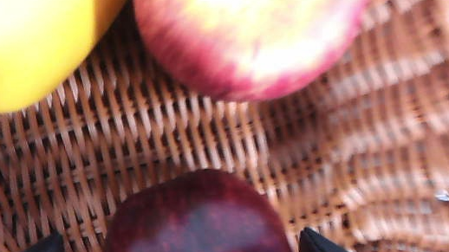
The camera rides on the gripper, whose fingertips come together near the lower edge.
- What lateral offset do the fingertips have to make up to be aligned with the wicker basket at (x=351, y=154)? Measure in centimetres. Digits only. Use signs: + is right.
= 6.4
- How far do I need to slide sideways to line up with the yellow banana at (x=17, y=25)? Measure in centimetres. Digits only. Positive means right.
= -4.2
- How far forward of the tool tip is the wicker basket at (x=351, y=154), along the tool axis? Measure in centimetres. Digits only.
= 3.8
- What three-part shift, in the hand's frame, reaches the red apple at (x=244, y=18)? Measure in centimetres. Digits only. Positive means right and down and forward.
= [1.5, -6.6, 0.2]
